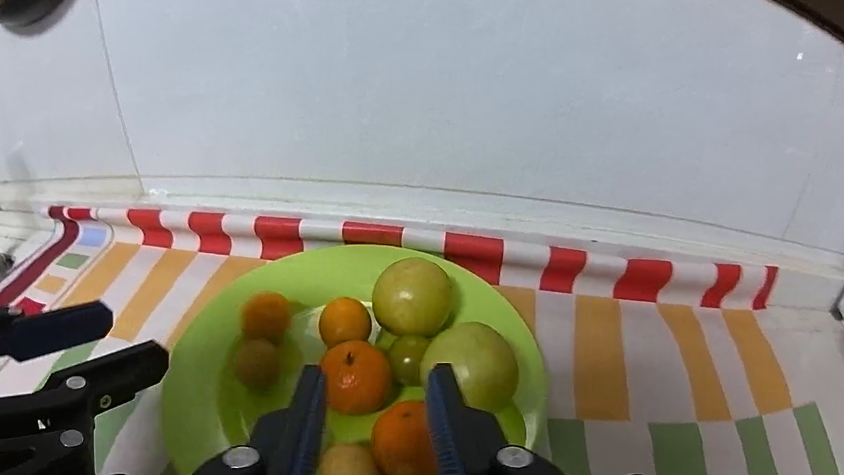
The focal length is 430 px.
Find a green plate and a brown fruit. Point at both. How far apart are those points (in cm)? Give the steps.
Green plate: pixel (205, 403), depth ≈ 21.9 cm
Brown fruit: pixel (256, 361), depth ≈ 23.4 cm
Gap in the image plane ≈ 3.6 cm
Depth gap = 23.4 - 21.9 = 1.5 cm
Straight-line distance = √(gap in the image plane² + depth gap²) = √(3.6² + 1.5²) = 3.9 cm
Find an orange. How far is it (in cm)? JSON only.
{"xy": [356, 374], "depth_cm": 20.9}
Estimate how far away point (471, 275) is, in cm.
28.3
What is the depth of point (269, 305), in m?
0.262
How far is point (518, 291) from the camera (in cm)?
29.9
